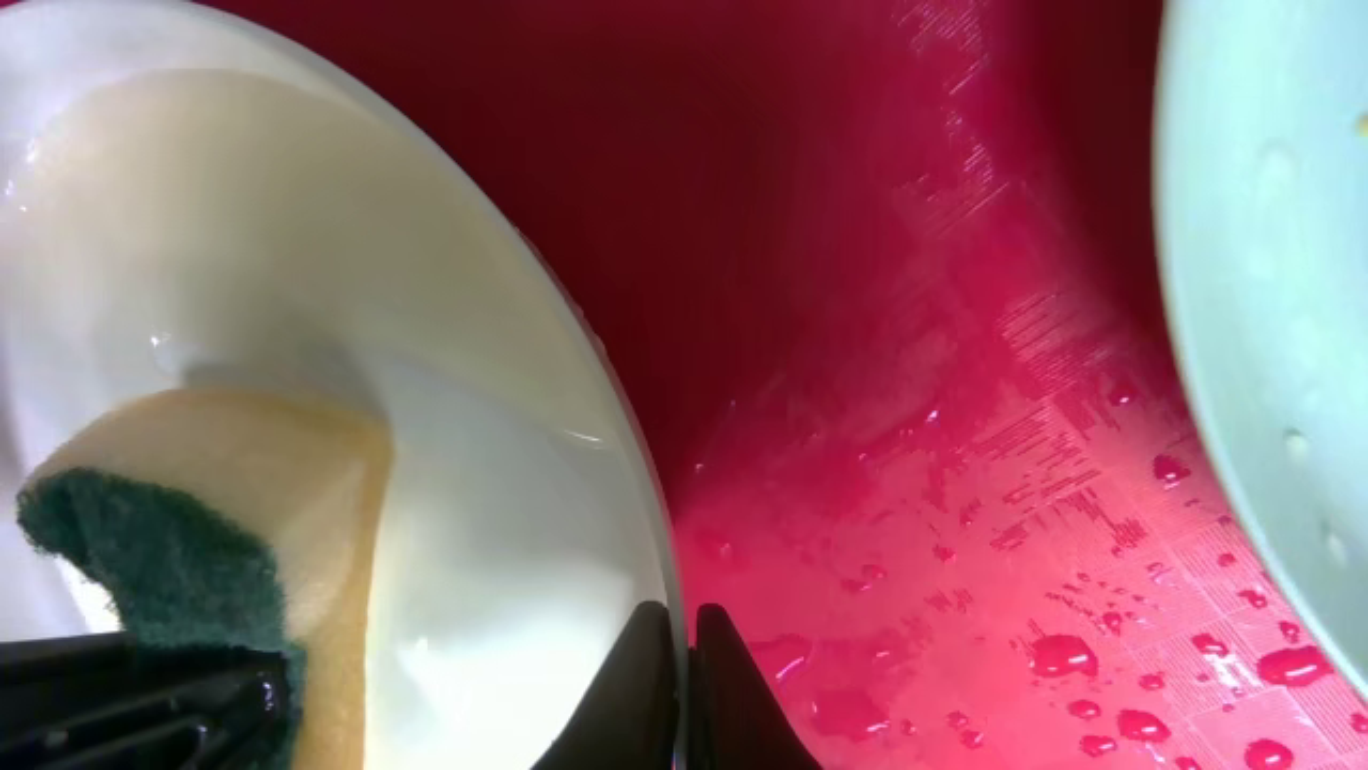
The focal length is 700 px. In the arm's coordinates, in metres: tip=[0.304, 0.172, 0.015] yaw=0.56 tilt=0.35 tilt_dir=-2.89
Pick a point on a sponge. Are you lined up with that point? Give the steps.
Sponge: pixel (206, 501)
Where the gripper would land: (719, 556)
Gap right in the picture ≈ -0.067 m
Gap up in the picture ≈ 0.015 m
Picture right, in the arm's axes = (cos(yaw), sin(yaw)) = (cos(0.56), sin(0.56)) = (0.847, 0.531)
Picture up, in the arm's axes = (-sin(yaw), cos(yaw)) = (-0.531, 0.847)
Move = gap right × picture right + gap up × picture up = -0.067 × (0.847, 0.531) + 0.015 × (-0.531, 0.847) = (-0.065, -0.023) m
New position = tip + move = (0.304, 0.172) + (-0.065, -0.023) = (0.239, 0.149) m
Length of the move = √((-0.065)² + (-0.023)²) = 0.069 m
Lined up (within 0.02 m)? 0.069 ≥ 0.02, so no
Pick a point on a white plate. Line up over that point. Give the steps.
White plate: pixel (253, 242)
Where the gripper would land: (719, 556)
Gap right in the picture ≈ -0.083 m
Gap up in the picture ≈ 0.048 m
Picture right, in the arm's axes = (cos(yaw), sin(yaw)) = (cos(0.56), sin(0.56)) = (0.847, 0.531)
Picture up, in the arm's axes = (-sin(yaw), cos(yaw)) = (-0.531, 0.847)
Move = gap right × picture right + gap up × picture up = -0.083 × (0.847, 0.531) + 0.048 × (-0.531, 0.847) = (-0.096, -0.003) m
New position = tip + move = (0.304, 0.172) + (-0.096, -0.003) = (0.208, 0.169) m
Length of the move = √((-0.096)² + (-0.003)²) = 0.096 m
Lined up before the move (within 0.02 m)? 0.096 ≥ 0.02, so no
